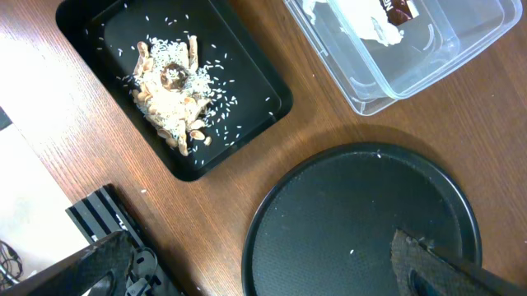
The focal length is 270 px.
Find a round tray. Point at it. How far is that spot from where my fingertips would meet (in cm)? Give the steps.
Where the fingertips would meet: pixel (261, 243), depth ~ 9.5 cm
Round tray: pixel (366, 189), depth ~ 40.4 cm
Forward = object depth - fingertip depth = 40.4 - 9.5 = 30.9 cm
Right of the fingertips ~ 15.6 cm
Down from the fingertips ~ 2.8 cm
Straight-line distance = sqrt(forward**2 + right**2 + down**2) = sqrt(30.9**2 + 15.6**2 + 2.8**2) = 34.7 cm
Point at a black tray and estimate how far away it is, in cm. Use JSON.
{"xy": [90, 20], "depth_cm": 35.9}
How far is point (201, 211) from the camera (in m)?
0.39
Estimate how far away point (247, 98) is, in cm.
38.2
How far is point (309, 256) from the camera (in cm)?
40.4
